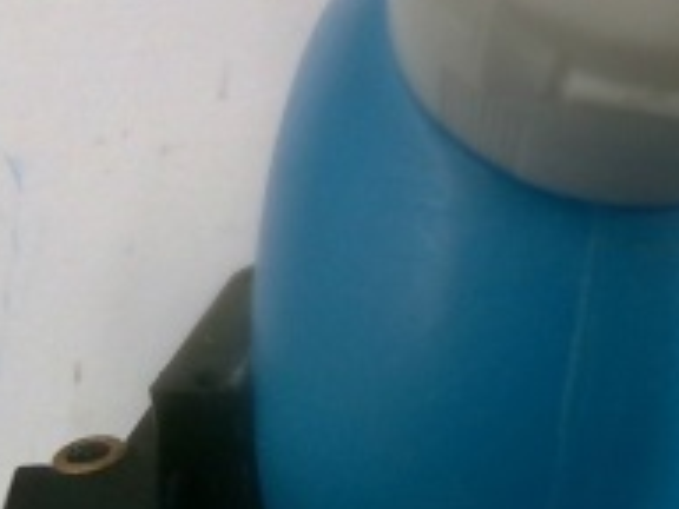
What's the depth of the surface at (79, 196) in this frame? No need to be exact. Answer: approx. 26 centimetres
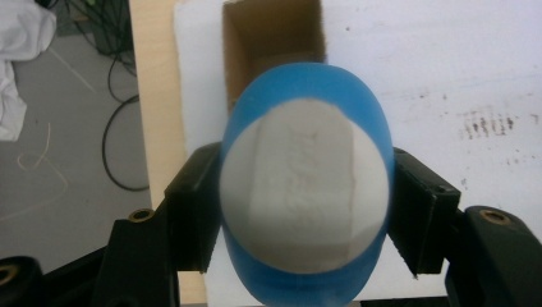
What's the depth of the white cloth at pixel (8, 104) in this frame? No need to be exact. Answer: approx. 129 centimetres
